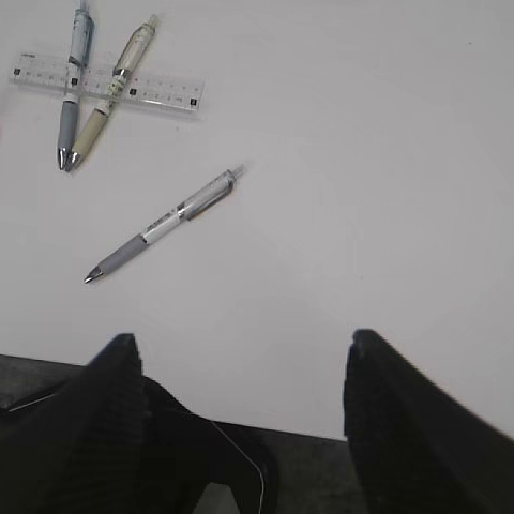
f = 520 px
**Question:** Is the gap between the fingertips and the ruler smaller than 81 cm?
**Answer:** Yes

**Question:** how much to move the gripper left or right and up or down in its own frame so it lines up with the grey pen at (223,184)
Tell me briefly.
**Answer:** It's 0.8 cm to the left and 5.6 cm down.

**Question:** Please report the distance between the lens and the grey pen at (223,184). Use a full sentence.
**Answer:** The camera sees the grey pen at (223,184) at a depth of 40.0 cm.

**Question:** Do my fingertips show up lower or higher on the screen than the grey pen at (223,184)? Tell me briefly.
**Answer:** In the image, the fingertips appear lower than the grey pen at (223,184).

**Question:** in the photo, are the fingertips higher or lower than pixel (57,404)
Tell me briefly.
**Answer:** In the photo, the fingertips appear higher than pixel (57,404).

